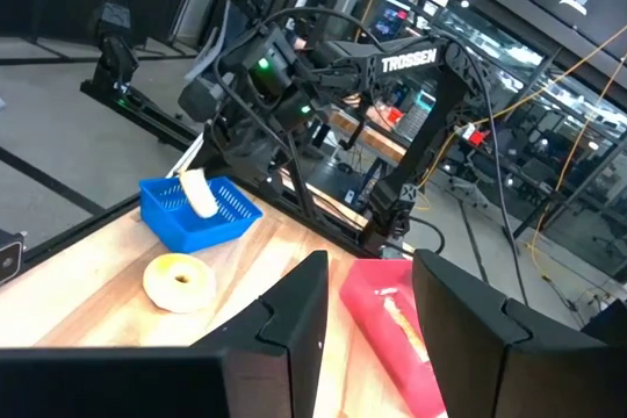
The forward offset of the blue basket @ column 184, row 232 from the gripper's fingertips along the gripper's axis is 34.6 centimetres.
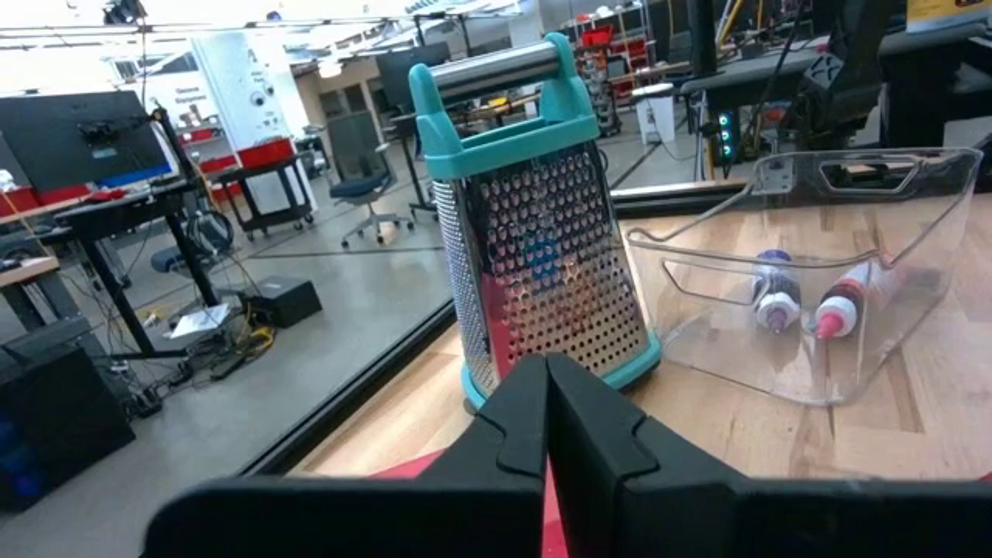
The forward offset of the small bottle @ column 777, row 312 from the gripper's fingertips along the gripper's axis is 26.8 centimetres.
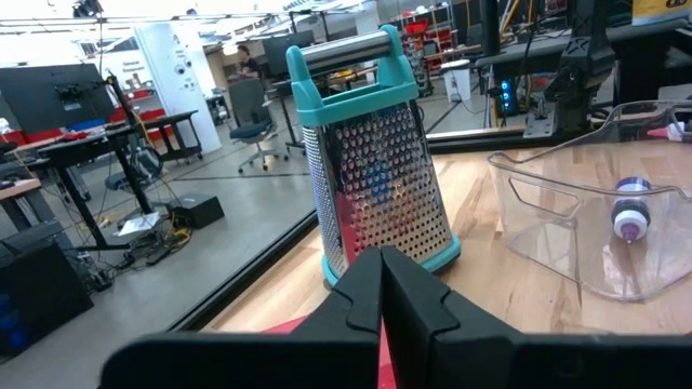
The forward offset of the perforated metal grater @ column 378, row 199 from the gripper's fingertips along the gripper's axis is 21.7 centimetres.
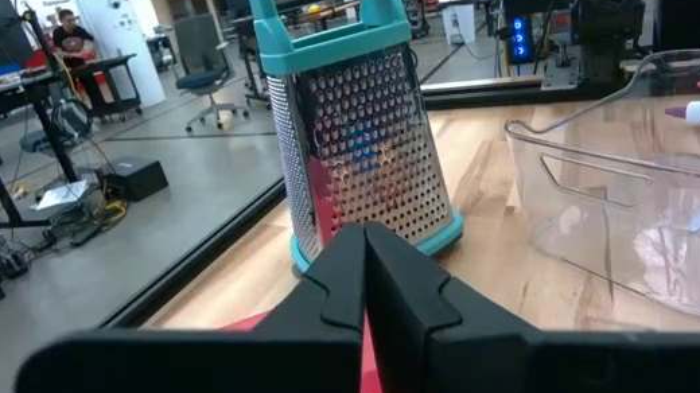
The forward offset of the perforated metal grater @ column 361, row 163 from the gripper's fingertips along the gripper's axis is 21.7 centimetres.
